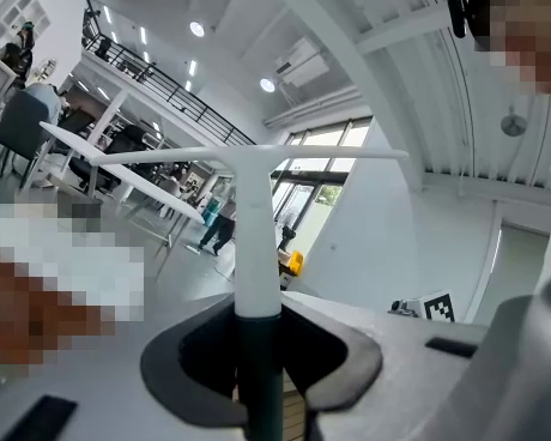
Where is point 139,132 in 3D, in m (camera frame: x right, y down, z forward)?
(-1.571, -1.018, 1.606)

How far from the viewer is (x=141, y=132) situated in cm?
161.6

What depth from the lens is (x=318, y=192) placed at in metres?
4.136

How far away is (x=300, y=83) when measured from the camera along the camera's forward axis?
441.2cm

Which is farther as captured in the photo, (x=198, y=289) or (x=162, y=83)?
(x=162, y=83)

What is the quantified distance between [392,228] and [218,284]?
238.5 cm

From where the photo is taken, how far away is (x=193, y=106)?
5.048 m

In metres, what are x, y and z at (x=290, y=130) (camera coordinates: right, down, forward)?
(0.588, -3.231, 6.022)

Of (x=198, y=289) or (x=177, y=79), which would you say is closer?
(x=198, y=289)

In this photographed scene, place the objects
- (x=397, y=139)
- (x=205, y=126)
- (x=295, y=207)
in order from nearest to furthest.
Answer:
(x=397, y=139)
(x=295, y=207)
(x=205, y=126)

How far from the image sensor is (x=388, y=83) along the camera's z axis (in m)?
1.194

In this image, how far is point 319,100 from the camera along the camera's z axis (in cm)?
432.0

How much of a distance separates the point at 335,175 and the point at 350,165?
1.221 ft

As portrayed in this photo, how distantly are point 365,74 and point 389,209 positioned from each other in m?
1.812

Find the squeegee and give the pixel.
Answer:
(254, 242)

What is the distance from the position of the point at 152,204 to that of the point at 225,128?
3.939 metres

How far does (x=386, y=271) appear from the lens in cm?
206.8

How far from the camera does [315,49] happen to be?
126.33 inches
